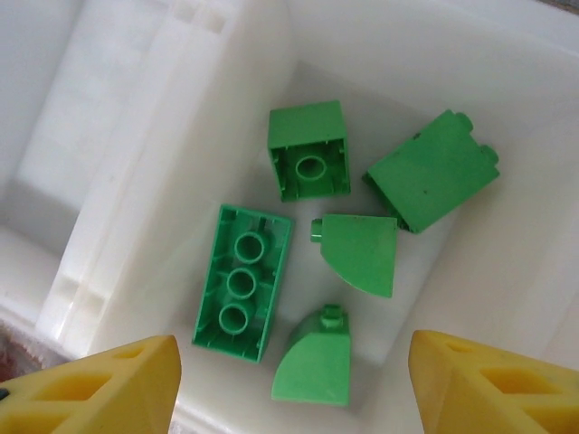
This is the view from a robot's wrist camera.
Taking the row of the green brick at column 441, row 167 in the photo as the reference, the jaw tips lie below it.
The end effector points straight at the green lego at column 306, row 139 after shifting 0.5 centimetres to the right and 4.0 centimetres up.
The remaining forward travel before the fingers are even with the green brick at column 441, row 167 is 5.7 centimetres.
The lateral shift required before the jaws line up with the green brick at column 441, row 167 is 5.5 centimetres to the right.
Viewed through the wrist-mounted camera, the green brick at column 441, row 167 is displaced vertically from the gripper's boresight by 3.3 centimetres up.
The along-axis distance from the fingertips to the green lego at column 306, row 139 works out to 7.2 centimetres.
